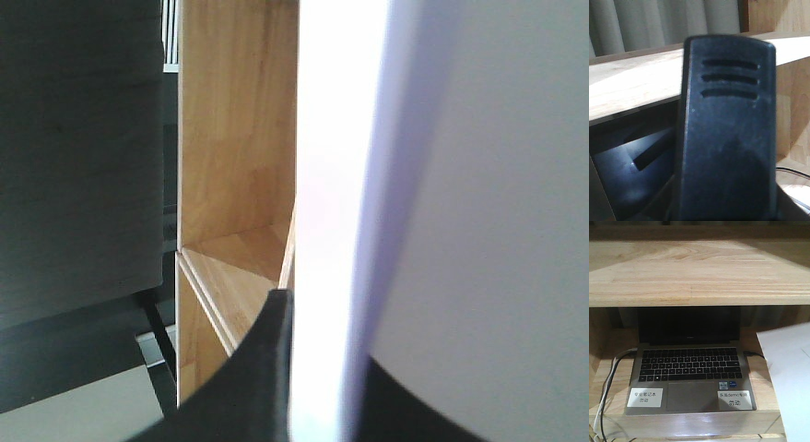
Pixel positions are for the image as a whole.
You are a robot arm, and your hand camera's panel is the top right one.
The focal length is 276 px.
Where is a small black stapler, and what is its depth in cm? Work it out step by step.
Position in the image: (724, 129)
Endpoints: (677, 151), (775, 154)
Apparent span = √((775 - 677)² + (154 - 151)²) = 98 px
True span ≈ 3.1 cm
Depth = focal length · true span / apparent span = 276 · 3.1 / 98 = 8.7 cm
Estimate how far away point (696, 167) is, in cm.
8.6
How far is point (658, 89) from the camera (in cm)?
27.2
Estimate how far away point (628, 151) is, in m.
0.56
